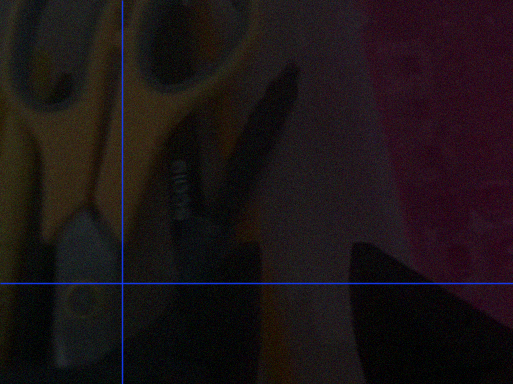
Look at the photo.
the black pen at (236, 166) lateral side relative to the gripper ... Left
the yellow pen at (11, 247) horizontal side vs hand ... Left
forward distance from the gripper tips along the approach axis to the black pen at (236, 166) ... 1.8 inches
